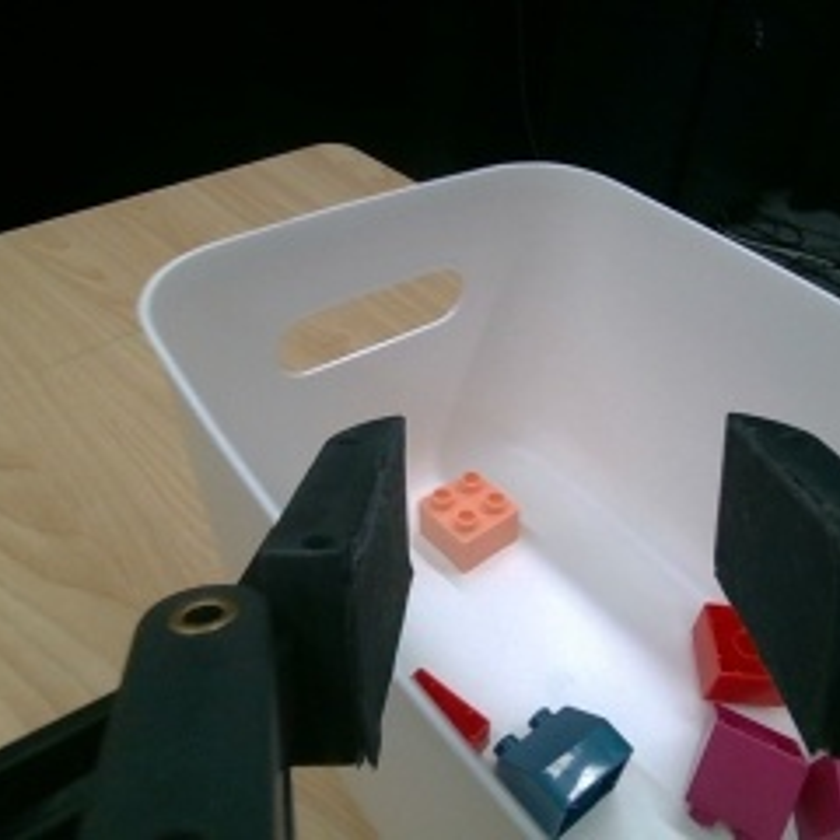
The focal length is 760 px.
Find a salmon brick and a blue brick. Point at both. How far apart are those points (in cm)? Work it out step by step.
Salmon brick: pixel (467, 519), depth ~ 31.8 cm
Blue brick: pixel (565, 764), depth ~ 24.2 cm
Gap across the image ~ 7.7 cm
Depth gap = 31.8 - 24.2 = 7.6 cm
Distance = sqrt(gap across the image**2 + depth gap**2) = sqrt(7.7**2 + 7.6**2) = 10.8 cm
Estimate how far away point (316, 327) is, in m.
0.448
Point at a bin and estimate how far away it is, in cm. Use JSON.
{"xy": [288, 246], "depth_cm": 24.6}
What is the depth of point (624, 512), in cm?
34.5
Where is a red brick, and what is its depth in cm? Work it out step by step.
Pixel: (733, 659)
Edge pixels: (701, 615), (746, 706)
Size in pixels = sqrt((746 - 701)**2 + (706 - 615)**2) = 102 px
Physical size ~ 3.6 cm
Depth = focal length * physical size / size in pixels = 760 * 3.6 / 102 = 26.8 cm
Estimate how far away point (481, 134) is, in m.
1.519
